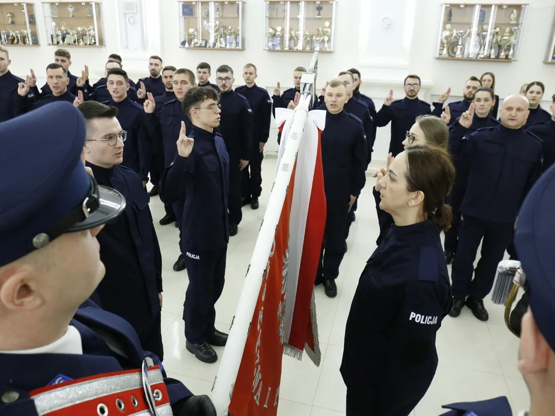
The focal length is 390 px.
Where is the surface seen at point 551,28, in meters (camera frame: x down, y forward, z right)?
(-2.73, 5.97, 4.17)

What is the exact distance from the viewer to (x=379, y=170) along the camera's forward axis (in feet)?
6.72

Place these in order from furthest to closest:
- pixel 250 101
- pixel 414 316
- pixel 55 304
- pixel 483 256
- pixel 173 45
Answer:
pixel 173 45, pixel 250 101, pixel 483 256, pixel 414 316, pixel 55 304

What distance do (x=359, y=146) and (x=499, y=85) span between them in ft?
13.9

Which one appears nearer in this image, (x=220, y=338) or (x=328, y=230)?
(x=220, y=338)

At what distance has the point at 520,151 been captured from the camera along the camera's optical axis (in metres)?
2.96

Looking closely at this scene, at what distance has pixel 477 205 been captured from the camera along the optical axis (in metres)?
3.06

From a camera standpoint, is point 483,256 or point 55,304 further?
point 483,256

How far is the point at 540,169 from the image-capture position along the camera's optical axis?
3136 millimetres

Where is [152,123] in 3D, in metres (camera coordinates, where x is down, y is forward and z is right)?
(-0.93, 4.36, -1.38)

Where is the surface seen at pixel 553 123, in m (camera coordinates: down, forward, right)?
(-0.92, 4.28, 3.00)

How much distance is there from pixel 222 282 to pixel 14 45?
859cm

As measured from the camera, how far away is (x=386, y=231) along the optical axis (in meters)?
2.01

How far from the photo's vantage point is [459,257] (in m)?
3.21

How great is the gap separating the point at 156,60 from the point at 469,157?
488 centimetres

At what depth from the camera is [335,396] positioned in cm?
240

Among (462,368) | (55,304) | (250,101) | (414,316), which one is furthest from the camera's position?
(250,101)

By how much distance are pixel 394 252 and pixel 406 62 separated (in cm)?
575

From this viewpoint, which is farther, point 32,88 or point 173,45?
point 173,45

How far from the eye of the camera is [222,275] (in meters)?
2.69

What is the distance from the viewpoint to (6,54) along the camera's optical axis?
5299 millimetres

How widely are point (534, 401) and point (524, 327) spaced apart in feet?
0.35

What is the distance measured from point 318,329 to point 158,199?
3.39 m
